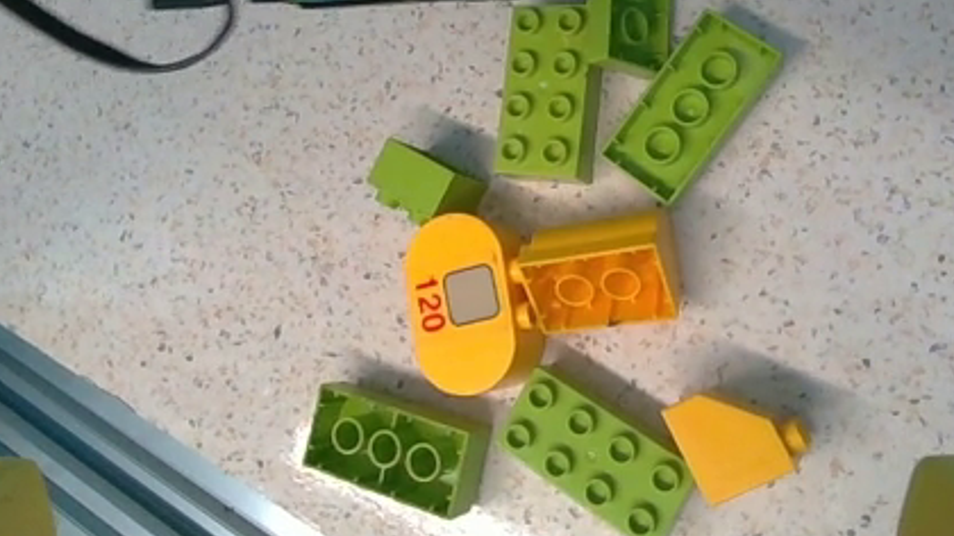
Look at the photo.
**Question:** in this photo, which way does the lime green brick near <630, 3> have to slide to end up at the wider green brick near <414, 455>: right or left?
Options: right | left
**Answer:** left

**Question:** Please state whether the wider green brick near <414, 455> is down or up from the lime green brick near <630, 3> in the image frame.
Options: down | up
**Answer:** down

